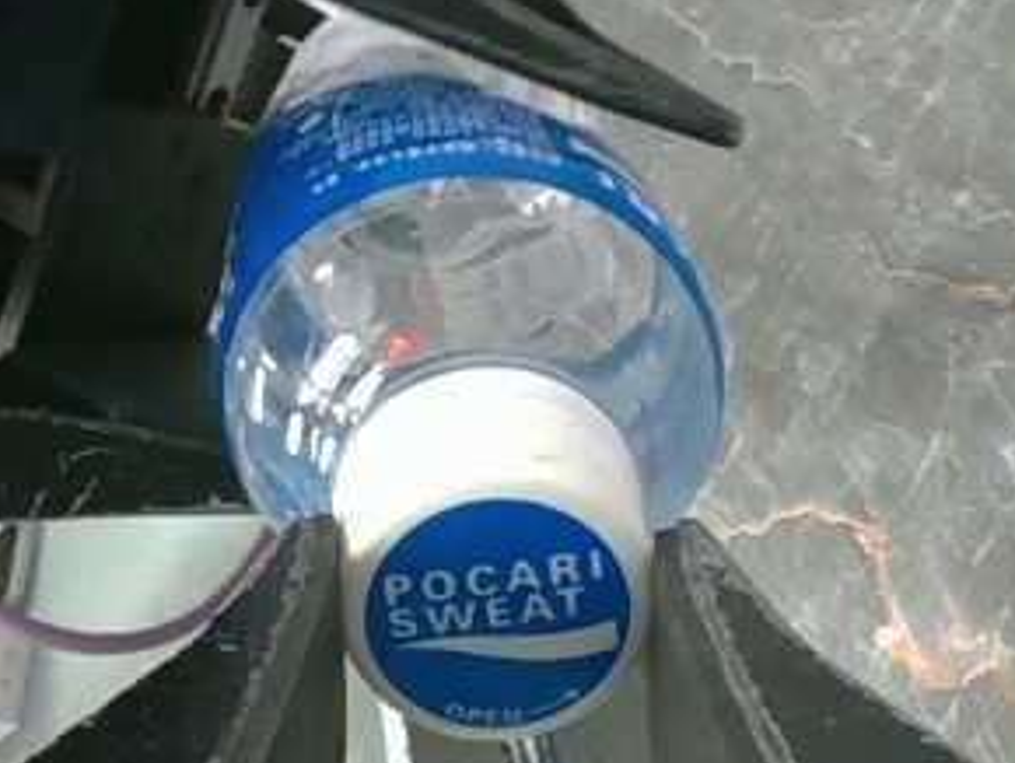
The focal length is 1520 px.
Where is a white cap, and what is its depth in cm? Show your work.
Position in the image: (481, 477)
Edges: (475, 365), (514, 737)
Size in pixels = √((514 - 475)² + (737 - 365)²) = 374 px
Physical size ≈ 3.6 cm
Distance = focal length · physical size / size in pixels = 1520 · 3.6 / 374 = 14.6 cm
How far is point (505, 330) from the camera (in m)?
0.169
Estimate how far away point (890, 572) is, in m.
0.330
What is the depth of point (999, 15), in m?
0.367
